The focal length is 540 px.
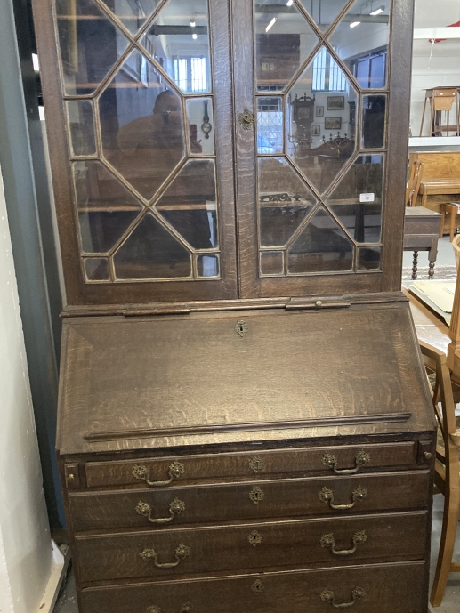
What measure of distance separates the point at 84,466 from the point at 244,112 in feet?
3.34

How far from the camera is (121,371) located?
59.5 inches

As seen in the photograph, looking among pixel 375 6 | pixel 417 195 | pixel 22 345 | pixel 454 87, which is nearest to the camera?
pixel 375 6

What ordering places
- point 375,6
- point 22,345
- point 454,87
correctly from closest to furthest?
point 375,6
point 22,345
point 454,87

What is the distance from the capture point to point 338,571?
60.7 inches

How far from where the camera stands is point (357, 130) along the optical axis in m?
1.48

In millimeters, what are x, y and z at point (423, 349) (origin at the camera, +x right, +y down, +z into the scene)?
(624, 137, 1733)

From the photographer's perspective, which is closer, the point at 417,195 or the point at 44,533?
the point at 44,533

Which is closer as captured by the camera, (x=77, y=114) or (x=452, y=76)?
(x=77, y=114)

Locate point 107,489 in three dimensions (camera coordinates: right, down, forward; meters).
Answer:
(-0.33, 0.49, 1.45)

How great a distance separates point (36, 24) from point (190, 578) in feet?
4.97

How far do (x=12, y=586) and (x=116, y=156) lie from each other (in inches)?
48.0

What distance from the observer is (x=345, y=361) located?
5.07ft

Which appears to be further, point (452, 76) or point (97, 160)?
point (452, 76)

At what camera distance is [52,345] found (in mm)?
1876

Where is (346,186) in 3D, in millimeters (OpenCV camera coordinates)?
(328, -338, 1520)

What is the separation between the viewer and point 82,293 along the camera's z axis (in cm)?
155

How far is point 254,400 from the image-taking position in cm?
148

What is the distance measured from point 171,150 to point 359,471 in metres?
1.01

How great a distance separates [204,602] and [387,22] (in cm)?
165

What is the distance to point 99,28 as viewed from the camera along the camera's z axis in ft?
4.48

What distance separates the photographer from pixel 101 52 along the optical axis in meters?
1.38

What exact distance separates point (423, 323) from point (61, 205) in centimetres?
131
